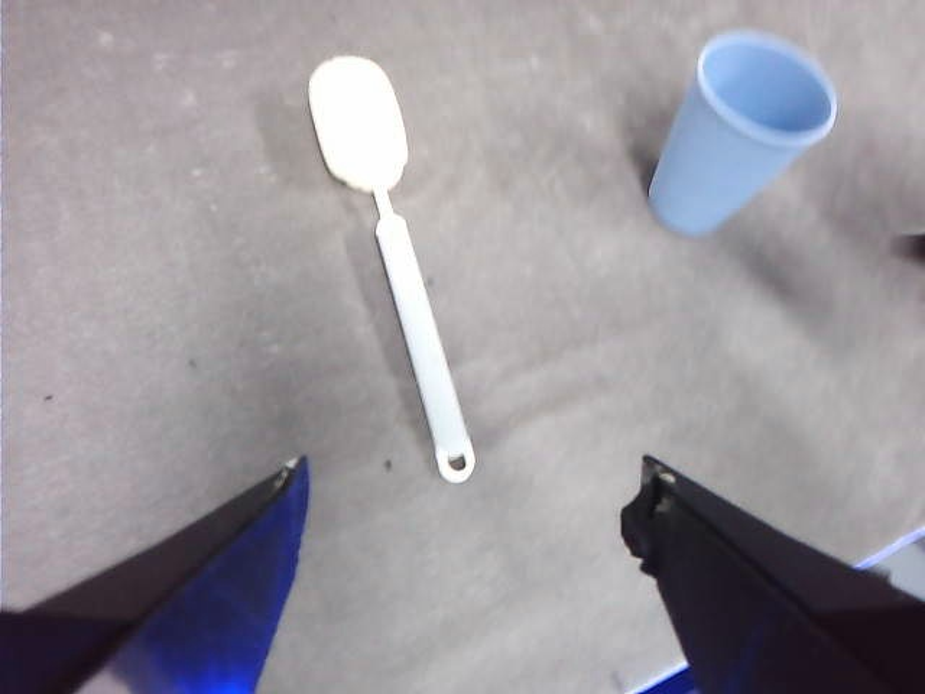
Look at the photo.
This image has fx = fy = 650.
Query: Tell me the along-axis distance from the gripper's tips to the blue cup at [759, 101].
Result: 334 mm
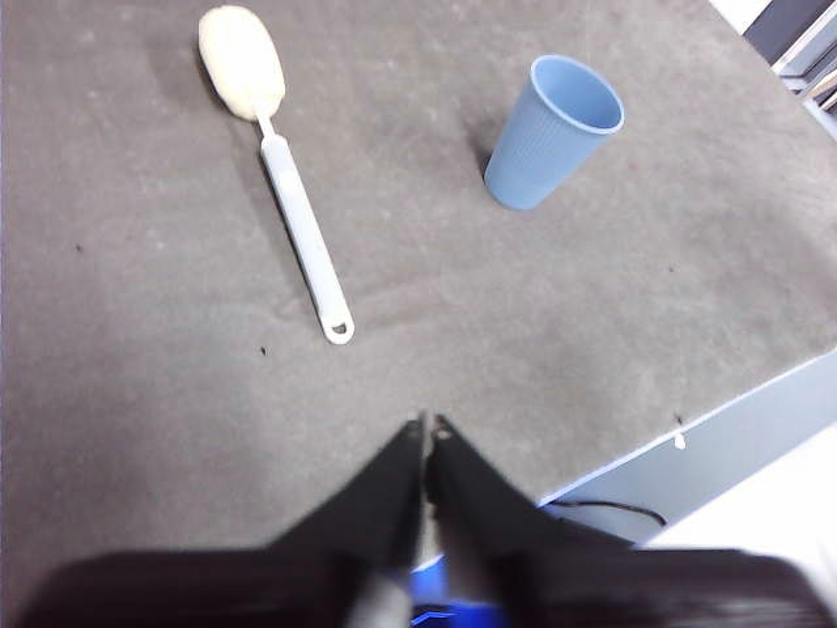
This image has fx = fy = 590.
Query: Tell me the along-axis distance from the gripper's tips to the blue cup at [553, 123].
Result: 348 mm
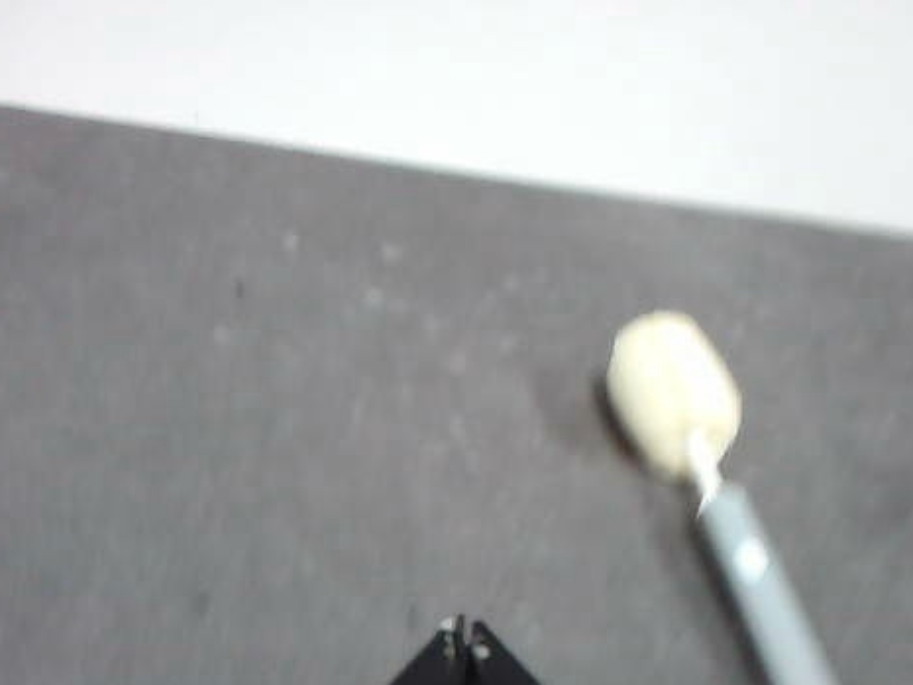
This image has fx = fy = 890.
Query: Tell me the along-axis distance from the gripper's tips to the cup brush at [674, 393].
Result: 277 mm
